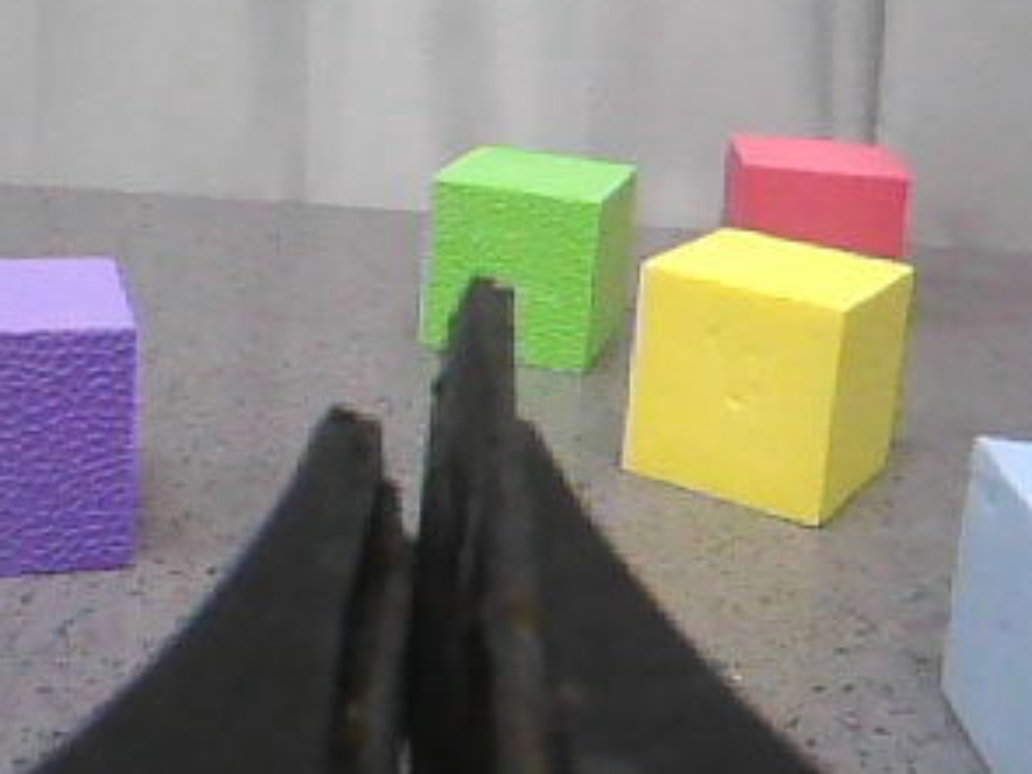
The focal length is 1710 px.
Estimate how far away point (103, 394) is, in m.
0.40
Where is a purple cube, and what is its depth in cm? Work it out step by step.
Position in the image: (1, 358)
Opposite edges: (1, 260), (1, 572)
Apparent size = 572 - 260 = 312 px
Physical size ≈ 7.8 cm
Distance from the camera = focal length * physical size / apparent size = 1710 * 7.8 / 312 = 42.8 cm
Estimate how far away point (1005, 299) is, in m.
0.71
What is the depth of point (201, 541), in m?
0.43
